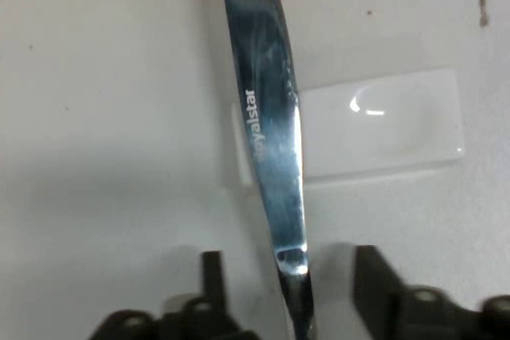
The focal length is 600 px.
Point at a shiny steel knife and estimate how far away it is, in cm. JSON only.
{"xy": [273, 135], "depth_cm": 20.4}
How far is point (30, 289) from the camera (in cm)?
23.8
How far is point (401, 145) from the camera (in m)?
0.198
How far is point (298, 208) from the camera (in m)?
0.208
